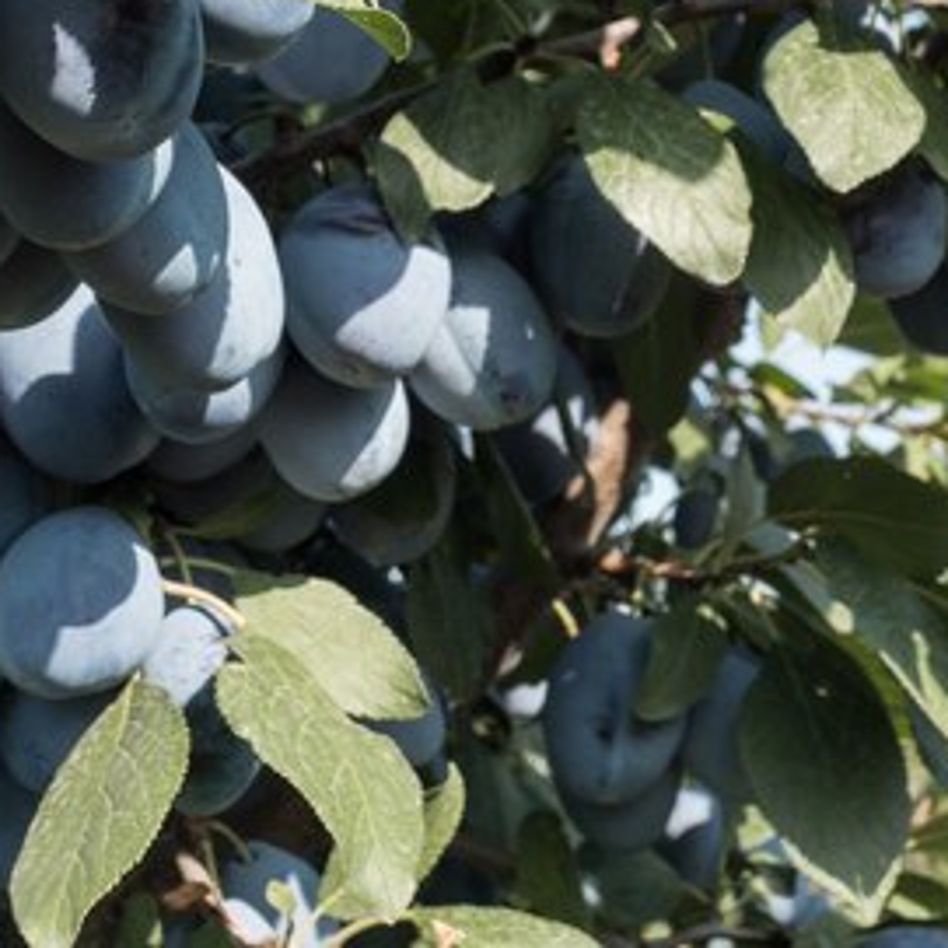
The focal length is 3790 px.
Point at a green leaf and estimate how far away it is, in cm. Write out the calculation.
Pixel: (330, 778)
Edges: (239, 638), (411, 900)
Apparent size = √((411 − 239)² + (900 − 638)²) = 313 px
Real size ≈ 6.4 cm
Distance = focal length × real size ÷ apparent size = 3790 × 6.4 ÷ 313 = 77.5 cm
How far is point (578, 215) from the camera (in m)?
0.874
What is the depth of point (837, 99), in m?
0.824
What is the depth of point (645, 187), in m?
0.814
